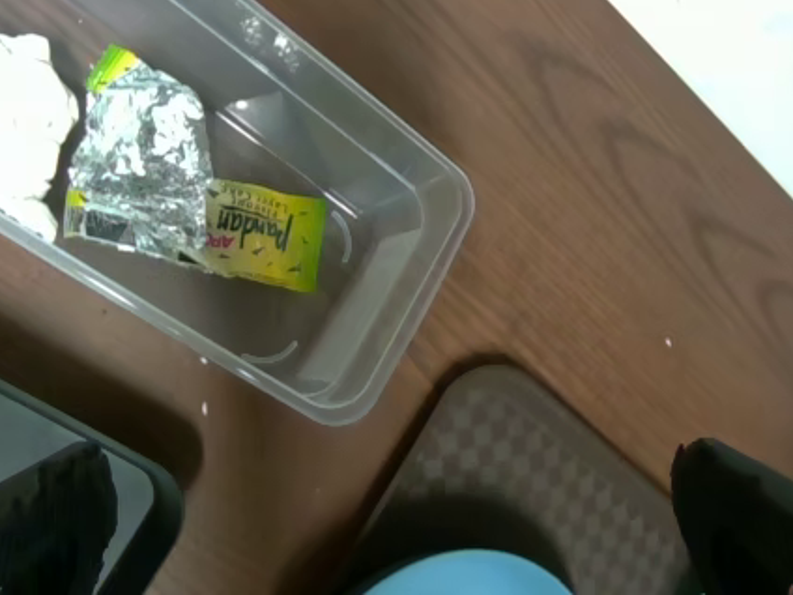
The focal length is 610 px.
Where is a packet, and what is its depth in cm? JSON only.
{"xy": [264, 238], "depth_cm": 33.0}
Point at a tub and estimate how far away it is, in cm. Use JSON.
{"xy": [414, 186], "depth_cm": 30.6}
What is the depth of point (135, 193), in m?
0.29
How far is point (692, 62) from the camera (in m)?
0.50
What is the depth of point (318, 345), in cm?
33.5
